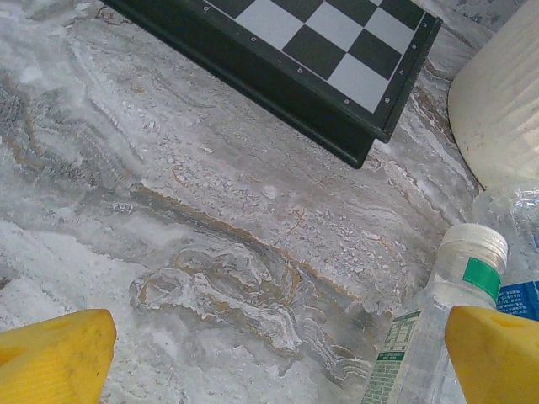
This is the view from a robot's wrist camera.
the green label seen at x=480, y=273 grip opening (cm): 2.3
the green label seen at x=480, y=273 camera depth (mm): 200
